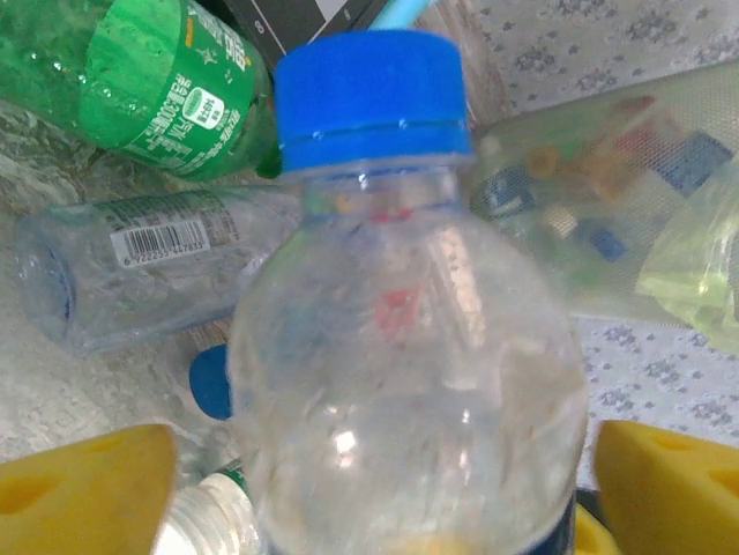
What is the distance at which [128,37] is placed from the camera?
0.13m

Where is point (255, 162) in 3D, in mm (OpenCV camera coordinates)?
(-52, -50, 196)

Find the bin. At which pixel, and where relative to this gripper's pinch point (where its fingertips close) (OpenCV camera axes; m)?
[647,127], offset (0.216, -0.155, 0.264)

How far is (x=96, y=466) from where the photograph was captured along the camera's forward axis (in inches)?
2.83

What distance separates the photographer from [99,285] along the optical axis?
13.4 centimetres

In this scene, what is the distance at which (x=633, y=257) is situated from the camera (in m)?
0.36

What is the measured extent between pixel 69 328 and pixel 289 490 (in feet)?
0.31

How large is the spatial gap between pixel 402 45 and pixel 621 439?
0.08 metres

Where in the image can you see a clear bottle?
[127, 272]

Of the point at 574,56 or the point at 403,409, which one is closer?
the point at 403,409

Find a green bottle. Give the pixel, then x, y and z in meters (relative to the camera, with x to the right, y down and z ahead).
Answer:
[139,81], at (-0.071, -0.059, 0.135)

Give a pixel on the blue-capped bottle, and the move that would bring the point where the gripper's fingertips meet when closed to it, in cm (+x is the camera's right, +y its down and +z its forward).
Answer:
(398, 382), offset (0.3, -1.7, -1.3)

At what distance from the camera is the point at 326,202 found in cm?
9.4

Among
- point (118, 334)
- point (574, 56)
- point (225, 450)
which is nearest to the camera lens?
point (118, 334)

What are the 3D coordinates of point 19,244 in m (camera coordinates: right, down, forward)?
(-0.111, -0.011, 0.140)

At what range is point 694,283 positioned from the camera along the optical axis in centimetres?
33.1

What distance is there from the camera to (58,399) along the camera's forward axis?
0.546ft

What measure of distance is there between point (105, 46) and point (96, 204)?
0.152 feet

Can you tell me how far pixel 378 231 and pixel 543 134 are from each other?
1.261 ft

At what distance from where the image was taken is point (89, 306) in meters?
0.13

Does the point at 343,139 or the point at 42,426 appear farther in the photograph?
the point at 42,426
